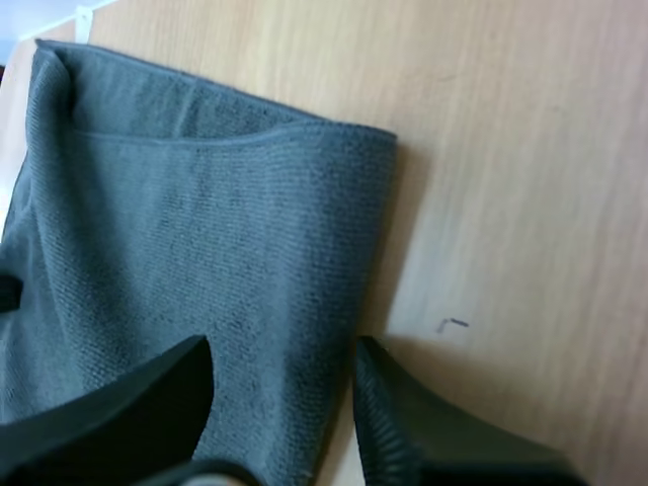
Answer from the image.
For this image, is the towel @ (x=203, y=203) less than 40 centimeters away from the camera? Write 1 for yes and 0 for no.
1
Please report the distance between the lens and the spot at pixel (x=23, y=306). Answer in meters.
0.274 meters
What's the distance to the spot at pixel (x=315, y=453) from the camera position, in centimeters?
12.2 centimeters
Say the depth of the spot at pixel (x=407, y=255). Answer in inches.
4.4 inches
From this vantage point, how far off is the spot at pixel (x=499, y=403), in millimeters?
95 millimeters
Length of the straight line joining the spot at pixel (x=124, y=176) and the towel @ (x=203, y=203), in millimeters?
81 millimeters
